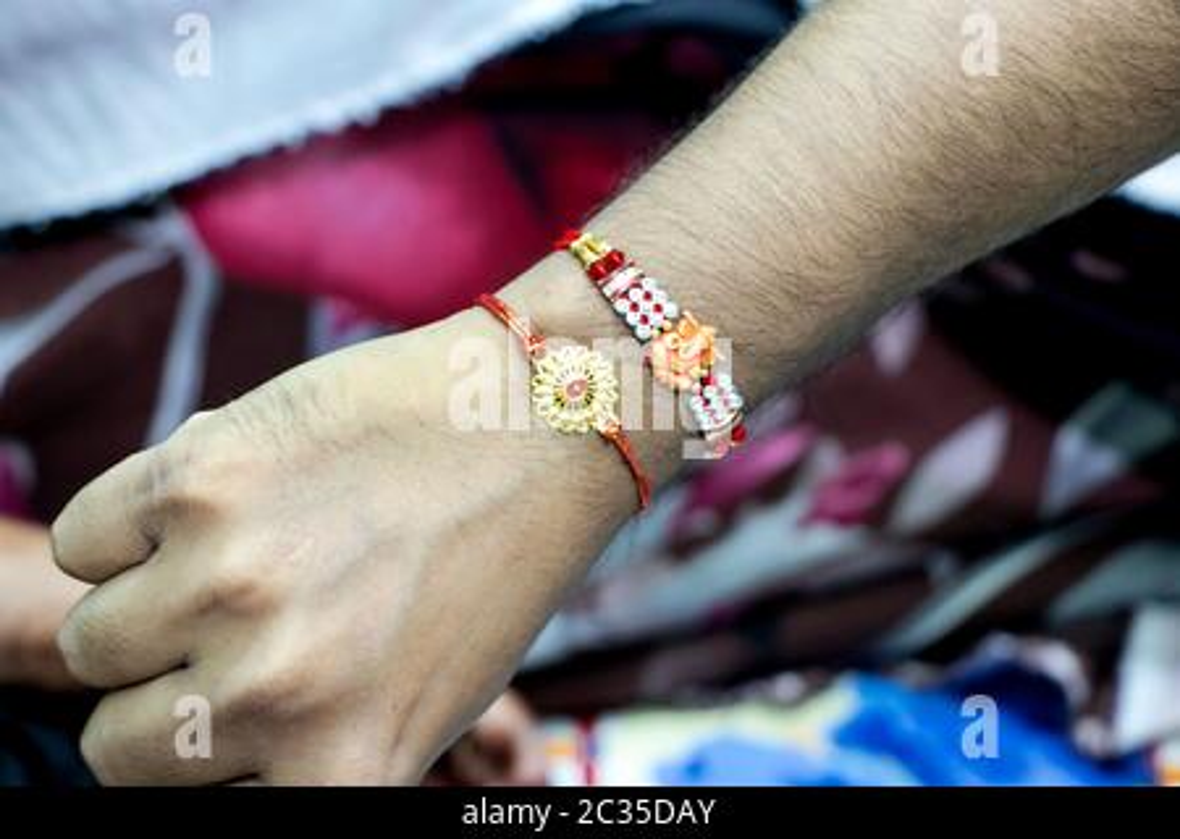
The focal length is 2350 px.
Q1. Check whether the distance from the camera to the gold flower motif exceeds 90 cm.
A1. no

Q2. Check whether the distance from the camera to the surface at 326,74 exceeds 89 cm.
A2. no

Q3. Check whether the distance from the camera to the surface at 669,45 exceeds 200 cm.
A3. no

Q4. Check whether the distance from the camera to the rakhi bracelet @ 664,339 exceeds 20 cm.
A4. yes

